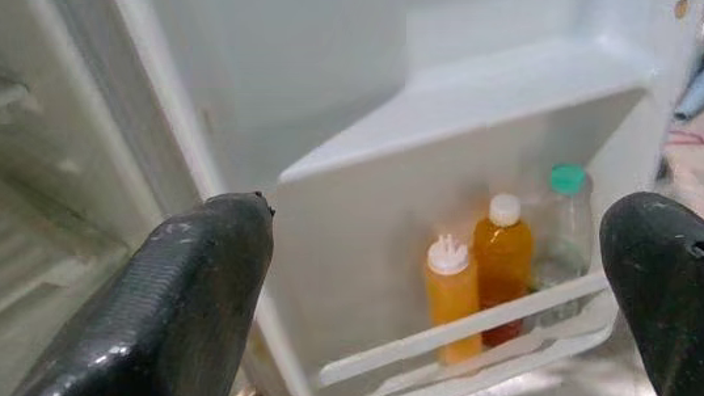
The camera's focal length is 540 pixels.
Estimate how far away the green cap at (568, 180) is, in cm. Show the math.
Actual size ≈ 3.0 cm
Edge pixels: (551, 180), (584, 180)
Size in pixels = 584 - 551 = 33 px
Distance = focal length * actual size / size in pixels = 540 * 3.0 / 33 = 49.1 cm
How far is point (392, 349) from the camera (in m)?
0.51
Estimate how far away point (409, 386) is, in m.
0.55
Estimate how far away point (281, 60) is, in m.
0.37
